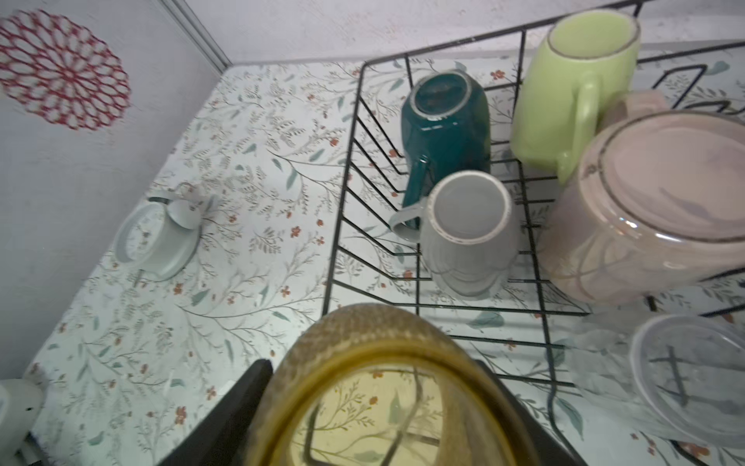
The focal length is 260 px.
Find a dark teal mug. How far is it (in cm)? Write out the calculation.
Location: (446, 107)
Opposite edges: (402, 138), (490, 137)
Apparent span = √((490 − 402)² + (138 − 137)²) = 88 px
Real span ≈ 7.1 cm
Depth = focal length × real span ÷ apparent span = 260 × 7.1 ÷ 88 = 21.0 cm
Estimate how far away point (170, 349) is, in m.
0.361
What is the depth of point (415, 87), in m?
0.217
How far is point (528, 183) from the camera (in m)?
0.295
